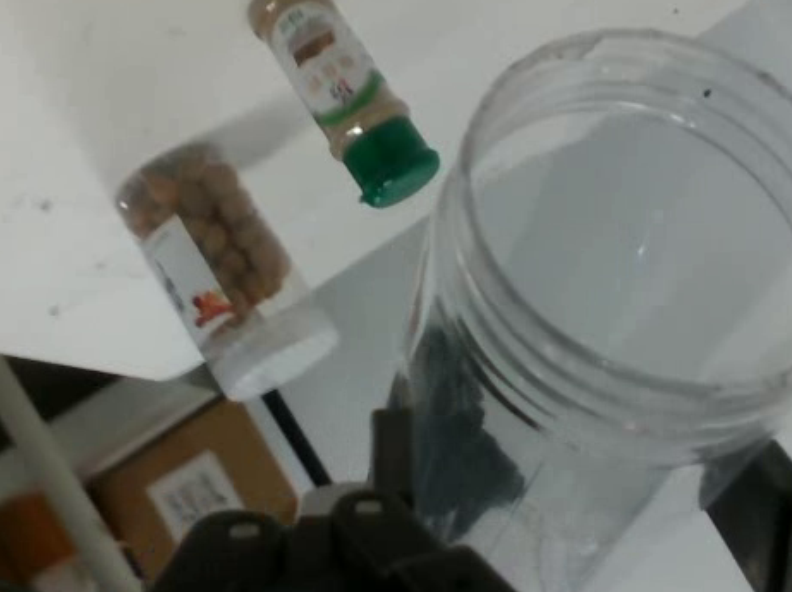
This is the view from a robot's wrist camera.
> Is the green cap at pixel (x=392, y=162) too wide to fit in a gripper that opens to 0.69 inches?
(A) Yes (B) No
A
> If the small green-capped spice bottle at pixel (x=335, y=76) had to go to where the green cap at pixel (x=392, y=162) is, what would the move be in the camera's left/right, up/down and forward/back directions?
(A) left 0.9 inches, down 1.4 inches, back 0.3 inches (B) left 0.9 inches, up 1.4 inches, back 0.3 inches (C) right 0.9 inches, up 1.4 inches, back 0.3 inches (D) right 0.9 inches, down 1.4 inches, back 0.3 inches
D
